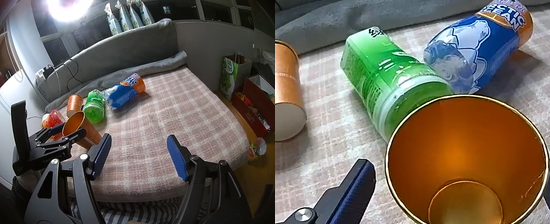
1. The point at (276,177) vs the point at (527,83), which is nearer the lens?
The point at (276,177), it seems.
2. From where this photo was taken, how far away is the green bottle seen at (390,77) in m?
Somewhere near 0.19 m.
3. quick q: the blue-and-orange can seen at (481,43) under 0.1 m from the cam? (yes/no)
No
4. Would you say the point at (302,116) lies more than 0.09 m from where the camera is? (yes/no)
Yes
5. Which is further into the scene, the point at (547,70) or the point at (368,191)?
Looks like the point at (547,70).
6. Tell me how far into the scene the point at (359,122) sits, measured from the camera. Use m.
0.24 m or so.
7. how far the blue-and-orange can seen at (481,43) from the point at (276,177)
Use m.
roughly 0.22 m
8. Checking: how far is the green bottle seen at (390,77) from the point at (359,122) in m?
0.08 m or so.
